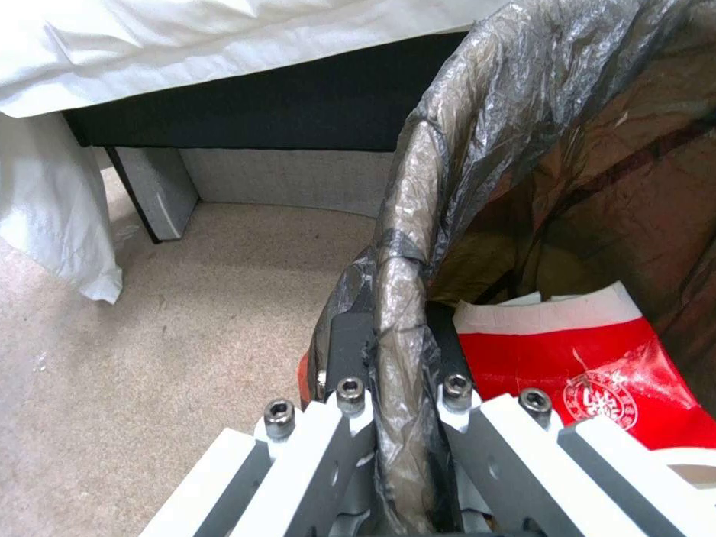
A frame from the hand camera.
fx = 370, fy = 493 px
### I'm trying to tell which is farther from the camera, the surface at column 352, row 166 or the surface at column 325, row 54.
Options: the surface at column 352, row 166 | the surface at column 325, row 54
the surface at column 352, row 166

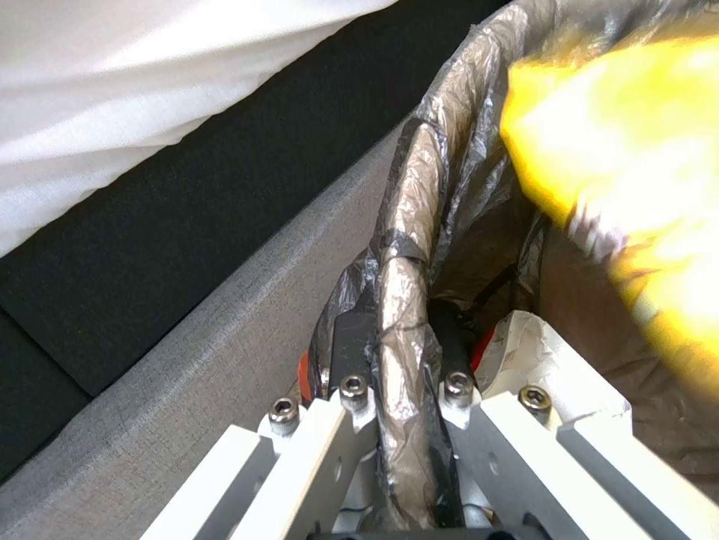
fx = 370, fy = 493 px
### I'm trying to tell which is farther from the camera, the surface at column 304, row 144 or the surface at column 300, row 321.
Options: the surface at column 304, row 144 | the surface at column 300, row 321
the surface at column 300, row 321

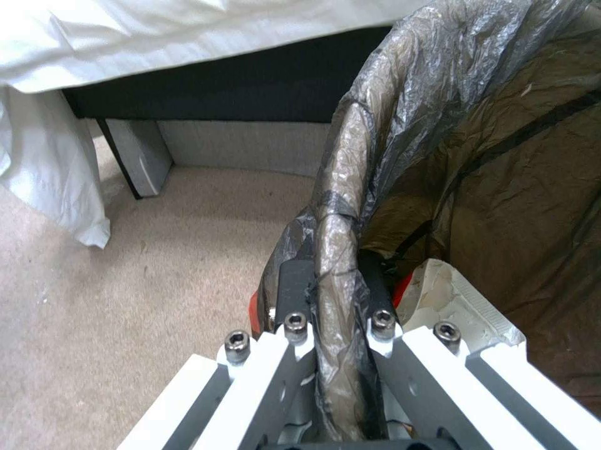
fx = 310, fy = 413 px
### I'm trying to tell which is farther from the camera, the surface at column 32, row 196 or the surface at column 292, row 367.
Options: the surface at column 32, row 196 | the surface at column 292, row 367
the surface at column 32, row 196

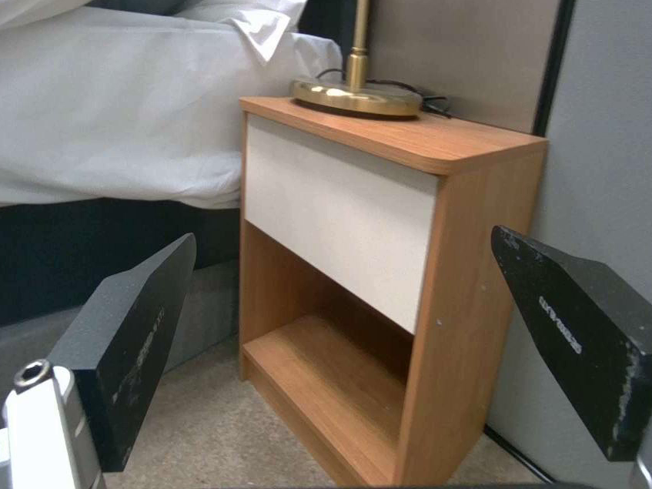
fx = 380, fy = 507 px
### I'm trying to tell which is farther from the camera, the surface at column 231, row 9 or the surface at column 128, row 67.
Options: the surface at column 231, row 9 | the surface at column 128, row 67
the surface at column 231, row 9

